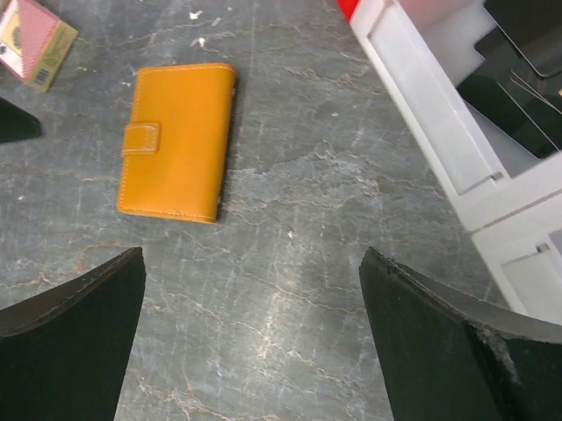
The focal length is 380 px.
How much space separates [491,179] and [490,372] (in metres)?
0.099

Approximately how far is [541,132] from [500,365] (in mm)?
153

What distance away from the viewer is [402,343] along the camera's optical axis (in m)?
0.108

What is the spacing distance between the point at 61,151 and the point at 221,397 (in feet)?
0.806

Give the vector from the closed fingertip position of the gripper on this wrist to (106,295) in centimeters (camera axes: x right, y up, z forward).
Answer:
(-3.9, -0.7, -4.3)

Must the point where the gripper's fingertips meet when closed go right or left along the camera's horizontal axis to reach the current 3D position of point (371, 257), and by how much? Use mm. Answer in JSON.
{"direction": "right", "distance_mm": 44}

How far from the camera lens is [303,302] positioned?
0.713 ft

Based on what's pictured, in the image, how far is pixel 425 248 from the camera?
0.197m

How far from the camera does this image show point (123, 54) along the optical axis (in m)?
0.306

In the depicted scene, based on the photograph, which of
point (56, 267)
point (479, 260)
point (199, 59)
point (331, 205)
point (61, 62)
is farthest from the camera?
point (61, 62)

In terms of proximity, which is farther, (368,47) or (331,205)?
(331,205)

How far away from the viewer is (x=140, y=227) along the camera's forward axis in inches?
10.72

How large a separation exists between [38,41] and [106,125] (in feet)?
0.371

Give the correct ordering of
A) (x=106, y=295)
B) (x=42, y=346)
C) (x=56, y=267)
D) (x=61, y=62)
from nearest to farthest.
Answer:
(x=42, y=346) → (x=106, y=295) → (x=56, y=267) → (x=61, y=62)

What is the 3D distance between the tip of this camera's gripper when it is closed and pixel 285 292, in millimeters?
81

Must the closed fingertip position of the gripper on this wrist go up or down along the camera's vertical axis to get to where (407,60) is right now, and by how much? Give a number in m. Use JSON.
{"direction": "up", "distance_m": 0.085}

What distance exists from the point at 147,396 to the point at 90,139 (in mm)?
206

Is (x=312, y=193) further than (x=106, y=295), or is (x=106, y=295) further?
(x=312, y=193)

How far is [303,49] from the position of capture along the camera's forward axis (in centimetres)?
24.1

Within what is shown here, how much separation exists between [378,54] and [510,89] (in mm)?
65

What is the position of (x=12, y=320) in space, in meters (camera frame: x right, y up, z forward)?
(-0.056, -0.023, 0.074)

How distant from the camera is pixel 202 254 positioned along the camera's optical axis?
0.815ft

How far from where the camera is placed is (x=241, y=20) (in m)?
0.263

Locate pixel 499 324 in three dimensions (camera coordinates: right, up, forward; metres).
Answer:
(0.042, -0.022, 0.076)

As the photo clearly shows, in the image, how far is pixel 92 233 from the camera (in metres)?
0.291

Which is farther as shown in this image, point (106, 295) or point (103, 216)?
point (103, 216)

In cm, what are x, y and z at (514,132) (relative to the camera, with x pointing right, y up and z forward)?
(10.9, 3.7, 18.5)
